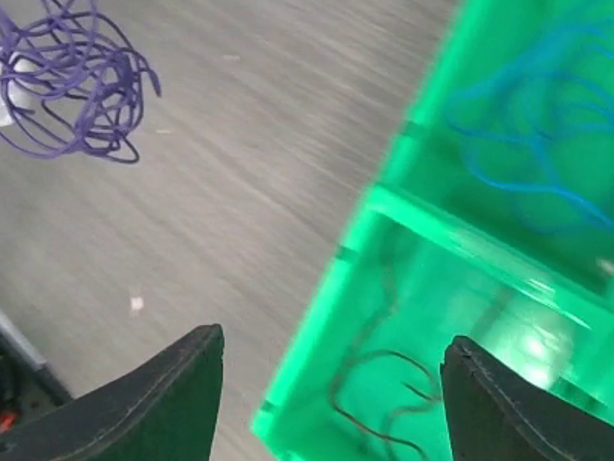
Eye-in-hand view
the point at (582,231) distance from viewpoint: 300 mm
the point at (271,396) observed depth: 295 mm
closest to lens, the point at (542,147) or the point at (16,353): the point at (542,147)
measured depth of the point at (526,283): 233 mm
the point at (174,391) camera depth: 107 mm
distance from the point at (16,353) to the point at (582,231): 444 mm
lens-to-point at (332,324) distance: 286 mm
